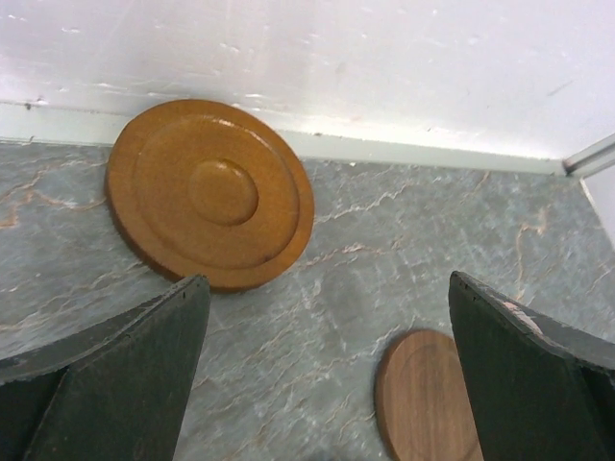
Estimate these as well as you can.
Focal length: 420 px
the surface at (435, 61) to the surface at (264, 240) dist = 0.16 meters
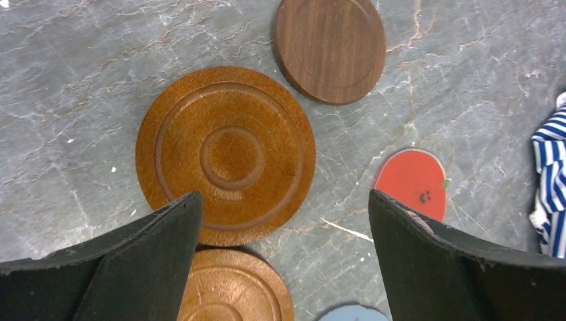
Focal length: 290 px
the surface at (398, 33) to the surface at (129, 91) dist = 0.20 meters
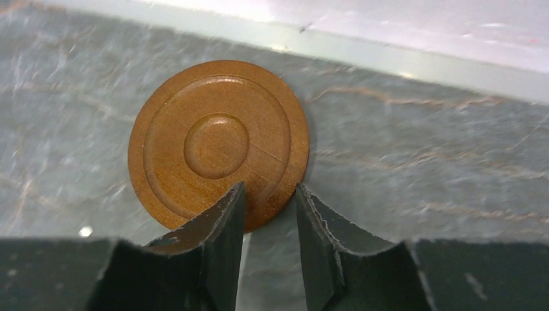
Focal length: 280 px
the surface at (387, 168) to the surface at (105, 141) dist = 0.18 meters
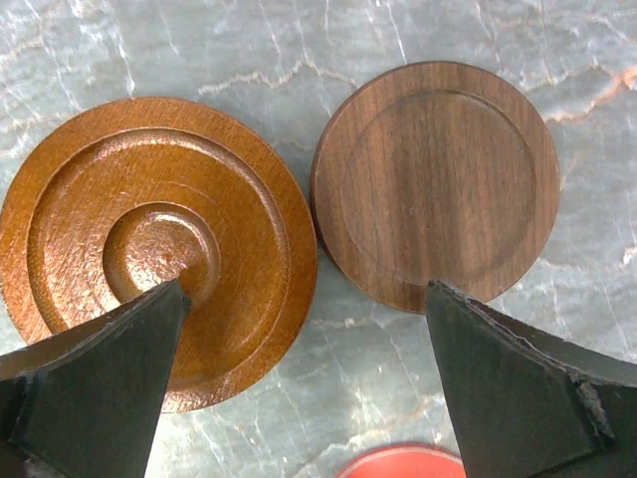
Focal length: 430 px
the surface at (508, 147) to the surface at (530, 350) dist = 0.09 meters
